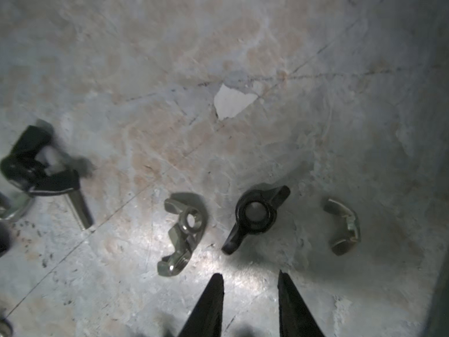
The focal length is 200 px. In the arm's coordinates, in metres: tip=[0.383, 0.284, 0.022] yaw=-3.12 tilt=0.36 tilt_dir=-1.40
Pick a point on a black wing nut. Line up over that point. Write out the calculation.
Black wing nut: pixel (256, 216)
Going straight down, the gripper lands at: (246, 267)
Error right in the picture ≈ 0.006 m
Error up in the picture ≈ 0.029 m
Picture right, in the arm's axes = (cos(yaw), sin(yaw)) = (cos(-3.12), sin(-3.12)) = (-1.000, -0.022)
Picture up, in the arm's axes = (-sin(yaw), cos(yaw)) = (0.022, -1.000)
Move = error right × picture right + error up × picture up = 0.006 × (-1.000, -0.022) + 0.029 × (0.022, -1.000) = (-0.005, -0.029) m
Target = tip + move = (0.383, 0.284) + (-0.005, -0.029) = (0.378, 0.255) m
Length of the move = √((-0.005)² + (-0.029)²) = 0.029 m
Already lined up (within 0.02 m)? 0.029 ≥ 0.02, so no
